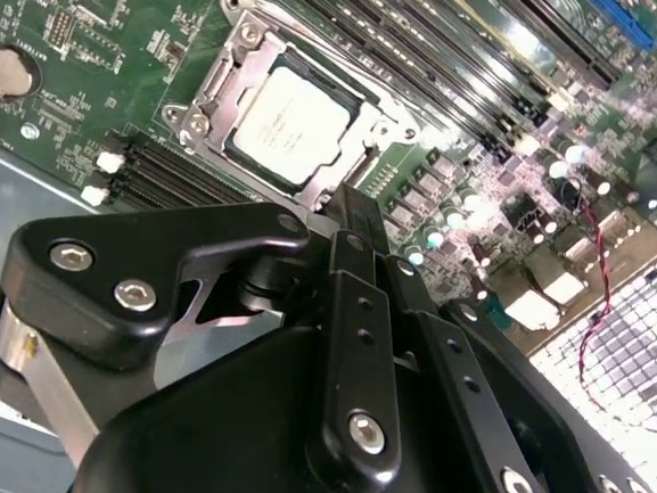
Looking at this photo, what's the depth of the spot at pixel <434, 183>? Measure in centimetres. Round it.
Around 22 cm.
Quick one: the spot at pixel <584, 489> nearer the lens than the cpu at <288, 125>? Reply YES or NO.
YES
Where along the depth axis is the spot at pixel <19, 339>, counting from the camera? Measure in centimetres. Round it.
Maybe 7 cm.
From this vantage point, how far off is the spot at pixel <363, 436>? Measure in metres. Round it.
About 0.06 m.
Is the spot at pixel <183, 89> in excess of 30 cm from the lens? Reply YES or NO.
NO
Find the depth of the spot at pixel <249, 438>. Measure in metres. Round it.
0.06 m or so.
